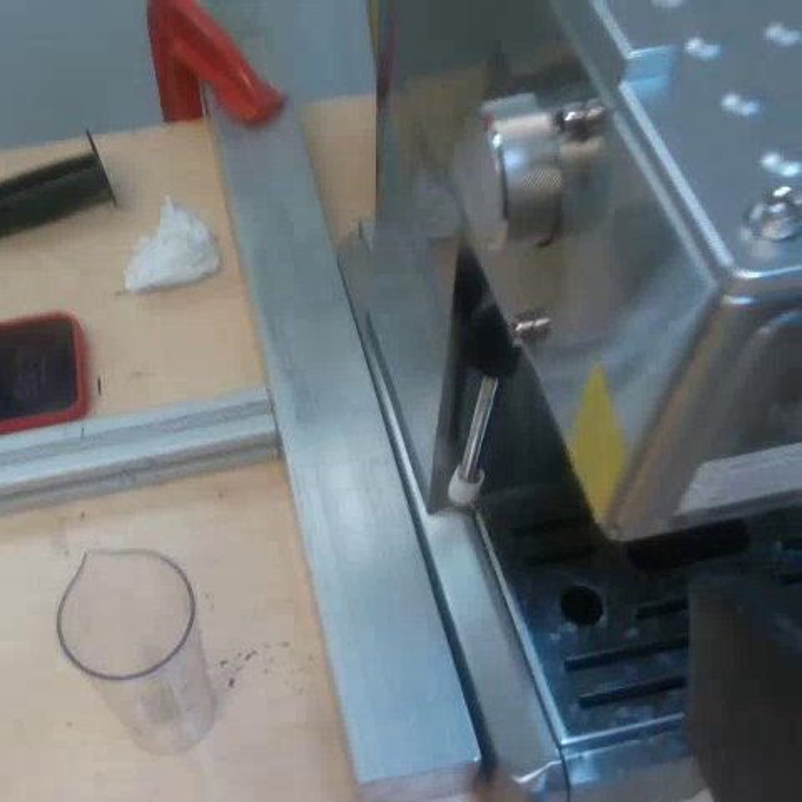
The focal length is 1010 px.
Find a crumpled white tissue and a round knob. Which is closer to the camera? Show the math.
Crumpled white tissue: at (171, 251), depth ≈ 60.1 cm
Round knob: at (530, 176), depth ≈ 25.0 cm
Comparison: 25.0 < 60.1
Answer: round knob
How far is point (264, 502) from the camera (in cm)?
53.3
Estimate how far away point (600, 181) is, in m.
0.231
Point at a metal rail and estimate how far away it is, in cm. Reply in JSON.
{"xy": [318, 418], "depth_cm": 50.0}
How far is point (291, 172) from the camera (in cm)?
59.3
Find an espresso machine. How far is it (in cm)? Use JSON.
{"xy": [669, 284], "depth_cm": 20.6}
